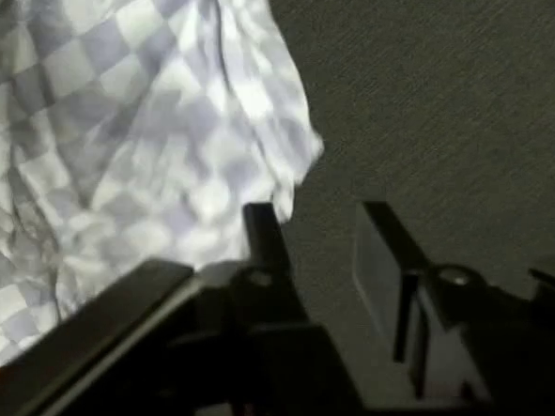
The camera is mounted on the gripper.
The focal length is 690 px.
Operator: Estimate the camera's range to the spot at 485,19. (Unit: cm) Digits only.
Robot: 121
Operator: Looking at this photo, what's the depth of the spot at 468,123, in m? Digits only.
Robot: 1.30
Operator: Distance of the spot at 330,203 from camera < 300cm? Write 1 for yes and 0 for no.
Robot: 1
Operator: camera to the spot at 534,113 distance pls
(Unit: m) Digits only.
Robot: 1.32
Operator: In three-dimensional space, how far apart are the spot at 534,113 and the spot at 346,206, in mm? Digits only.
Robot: 383
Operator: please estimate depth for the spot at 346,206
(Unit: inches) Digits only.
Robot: 52
